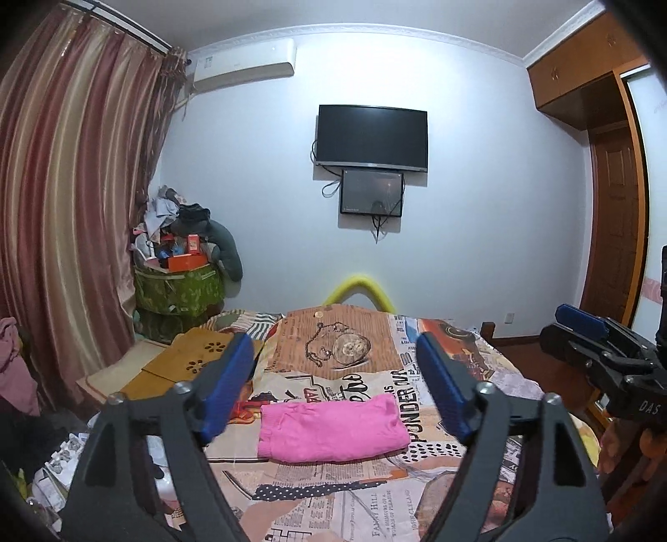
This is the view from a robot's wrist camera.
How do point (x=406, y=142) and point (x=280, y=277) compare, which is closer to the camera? Point (x=406, y=142).
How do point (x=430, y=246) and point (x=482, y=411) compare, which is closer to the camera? Point (x=482, y=411).
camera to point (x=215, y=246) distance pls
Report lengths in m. Approx. 1.60 meters.
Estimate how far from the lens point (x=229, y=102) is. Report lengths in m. Approx. 1.58 meters.
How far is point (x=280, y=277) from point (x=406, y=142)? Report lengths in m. Approx. 1.27 meters.
